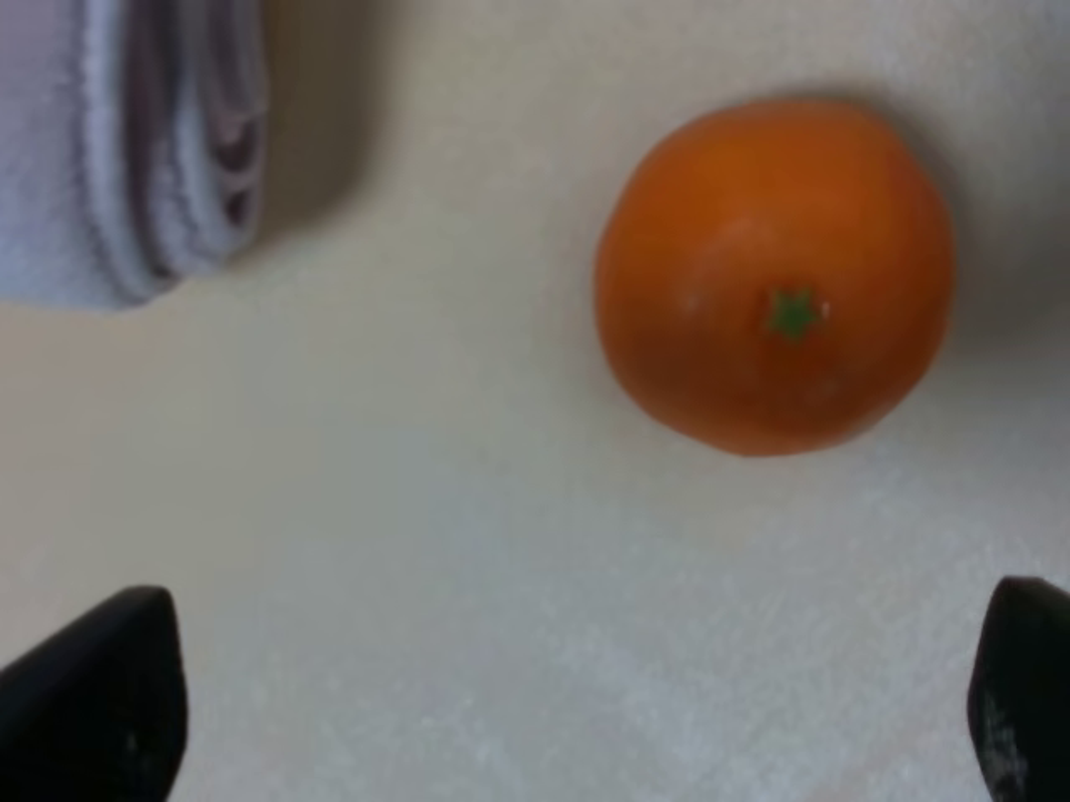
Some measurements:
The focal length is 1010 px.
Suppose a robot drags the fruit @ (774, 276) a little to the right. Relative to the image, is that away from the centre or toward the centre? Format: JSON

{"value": "away from the centre"}

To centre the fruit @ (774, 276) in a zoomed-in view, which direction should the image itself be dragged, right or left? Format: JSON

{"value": "left"}

